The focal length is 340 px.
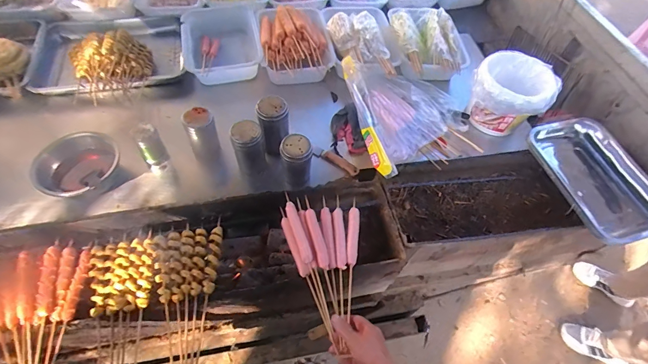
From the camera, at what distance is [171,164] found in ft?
2.60

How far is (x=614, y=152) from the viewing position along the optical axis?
798 millimetres

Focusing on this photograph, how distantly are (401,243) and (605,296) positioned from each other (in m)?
1.30

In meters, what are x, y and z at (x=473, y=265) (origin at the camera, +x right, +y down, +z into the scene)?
(0.376, 0.211, 0.867)

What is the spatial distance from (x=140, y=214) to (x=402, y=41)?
76.7 cm

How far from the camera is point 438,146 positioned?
2.859 ft

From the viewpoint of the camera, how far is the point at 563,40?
3.061ft

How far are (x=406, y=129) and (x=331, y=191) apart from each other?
0.24 m

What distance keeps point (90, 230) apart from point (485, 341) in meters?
1.37

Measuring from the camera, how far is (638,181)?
75.9 centimetres

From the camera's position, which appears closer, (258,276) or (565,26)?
(258,276)

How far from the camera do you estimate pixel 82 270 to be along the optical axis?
1.942 feet

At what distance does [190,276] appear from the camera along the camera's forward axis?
23.95 inches

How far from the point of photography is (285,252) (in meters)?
0.71

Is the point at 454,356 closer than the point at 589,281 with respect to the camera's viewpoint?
Yes

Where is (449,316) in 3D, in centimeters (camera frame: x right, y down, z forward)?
(50.0, 53.5, 137.1)

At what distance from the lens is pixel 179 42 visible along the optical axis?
0.88 m

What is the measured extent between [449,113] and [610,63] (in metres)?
0.37

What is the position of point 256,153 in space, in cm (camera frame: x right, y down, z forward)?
(-14.3, -6.0, 73.3)

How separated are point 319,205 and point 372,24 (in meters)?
0.51

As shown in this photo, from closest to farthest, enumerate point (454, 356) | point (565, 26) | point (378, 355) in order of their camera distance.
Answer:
1. point (378, 355)
2. point (565, 26)
3. point (454, 356)

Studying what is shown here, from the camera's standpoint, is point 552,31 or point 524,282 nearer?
point 552,31

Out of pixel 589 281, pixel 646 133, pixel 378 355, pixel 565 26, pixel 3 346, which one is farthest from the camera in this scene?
pixel 589 281
